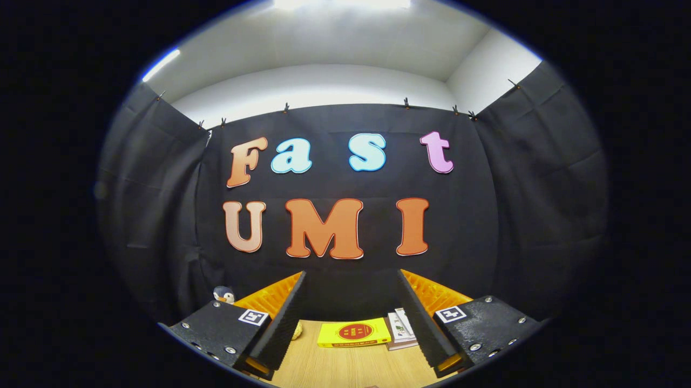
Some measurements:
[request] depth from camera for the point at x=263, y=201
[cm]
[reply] The camera is 81.7 cm from the point at x=263, y=201.
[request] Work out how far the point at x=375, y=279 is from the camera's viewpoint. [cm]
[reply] 73.0 cm from the camera.
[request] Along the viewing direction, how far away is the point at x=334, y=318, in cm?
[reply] The camera is 67.4 cm from the point at x=334, y=318.
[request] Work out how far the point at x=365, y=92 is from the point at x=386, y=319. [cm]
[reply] That's roughly 166.6 cm.
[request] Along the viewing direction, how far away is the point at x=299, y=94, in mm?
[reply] The point at x=299, y=94 sits about 1115 mm away.
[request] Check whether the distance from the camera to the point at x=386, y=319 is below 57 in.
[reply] Yes
